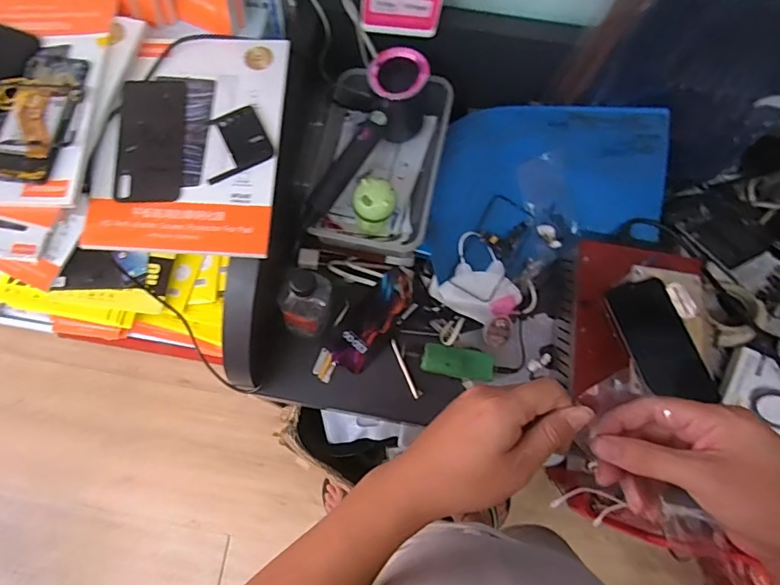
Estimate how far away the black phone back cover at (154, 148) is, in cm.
53.2
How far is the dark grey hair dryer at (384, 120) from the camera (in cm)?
62.4
